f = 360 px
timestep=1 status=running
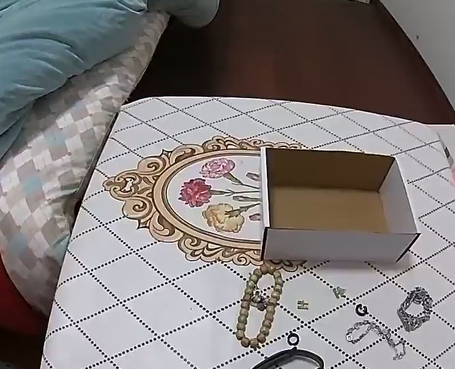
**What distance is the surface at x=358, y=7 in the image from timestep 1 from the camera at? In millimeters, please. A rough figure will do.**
2062 millimetres from the camera.

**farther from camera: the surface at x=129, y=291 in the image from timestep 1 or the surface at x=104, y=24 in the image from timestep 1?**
The farther one is the surface at x=104, y=24 in the image from timestep 1.

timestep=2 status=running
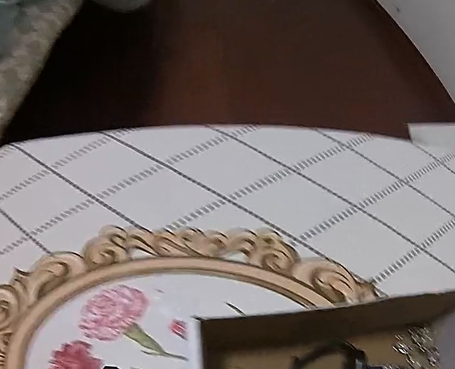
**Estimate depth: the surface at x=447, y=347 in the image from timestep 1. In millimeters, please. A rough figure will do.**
Maybe 334 millimetres.

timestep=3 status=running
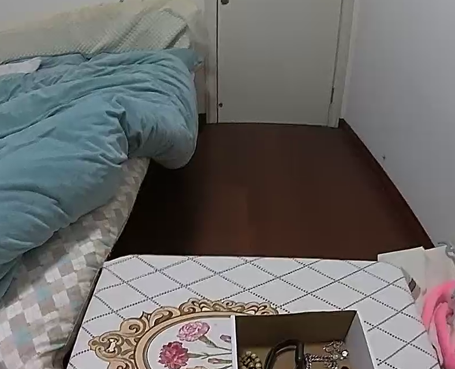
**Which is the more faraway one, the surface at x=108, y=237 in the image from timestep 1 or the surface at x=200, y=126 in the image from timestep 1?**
The surface at x=200, y=126 in the image from timestep 1 is deeper.

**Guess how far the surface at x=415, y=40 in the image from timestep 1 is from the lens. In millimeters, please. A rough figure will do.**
About 1569 millimetres from the camera.

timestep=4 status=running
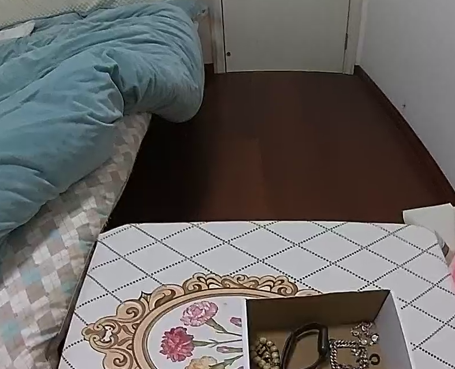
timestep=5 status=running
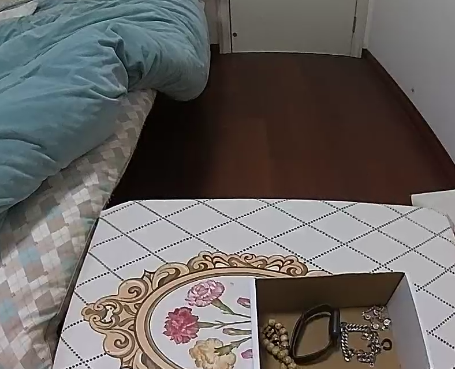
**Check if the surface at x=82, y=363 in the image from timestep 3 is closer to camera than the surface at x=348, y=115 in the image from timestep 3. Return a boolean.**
True

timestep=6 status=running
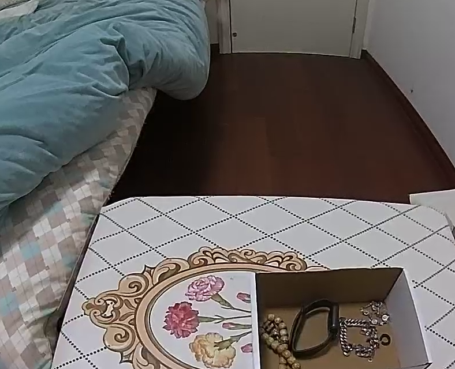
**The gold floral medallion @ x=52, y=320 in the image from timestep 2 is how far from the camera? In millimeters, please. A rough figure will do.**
Its depth is about 215 millimetres.

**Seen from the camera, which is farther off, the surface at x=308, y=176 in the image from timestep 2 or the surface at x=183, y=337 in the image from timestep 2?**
The farther one is the surface at x=308, y=176 in the image from timestep 2.

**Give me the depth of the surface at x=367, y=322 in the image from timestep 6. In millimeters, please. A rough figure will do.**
I'd say 379 millimetres.

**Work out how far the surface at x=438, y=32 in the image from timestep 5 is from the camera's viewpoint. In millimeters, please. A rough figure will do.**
Roughly 1227 millimetres from the viewpoint.

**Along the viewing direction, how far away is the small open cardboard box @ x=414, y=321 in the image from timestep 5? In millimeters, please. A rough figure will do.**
It's roughly 316 millimetres from the lens.

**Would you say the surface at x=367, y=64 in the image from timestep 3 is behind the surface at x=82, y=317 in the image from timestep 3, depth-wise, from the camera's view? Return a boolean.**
True

